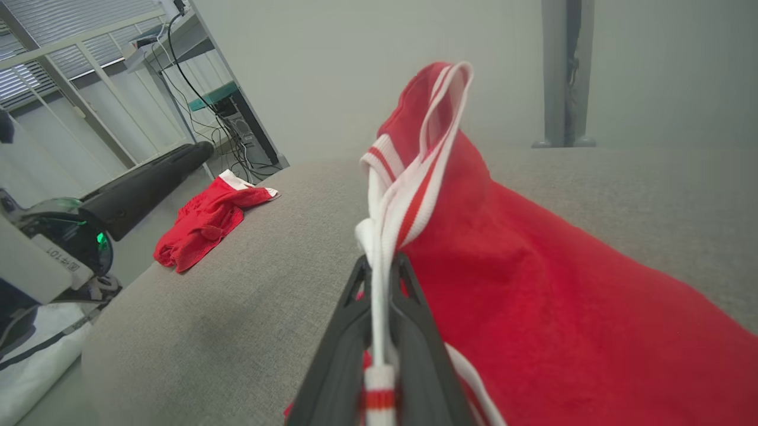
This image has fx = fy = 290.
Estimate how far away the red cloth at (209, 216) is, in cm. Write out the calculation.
Actual span ~ 15.1 cm
Endpoints: (158, 261), (240, 190)
Span in the image = sqrt((240 - 158)**2 + (261 - 190)**2) = 108 px
Depth = focal length * actual span / span in the image = 290 * 15.1 / 108 = 40.5 cm
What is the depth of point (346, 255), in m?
0.288
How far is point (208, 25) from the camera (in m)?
0.920
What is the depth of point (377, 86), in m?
0.739
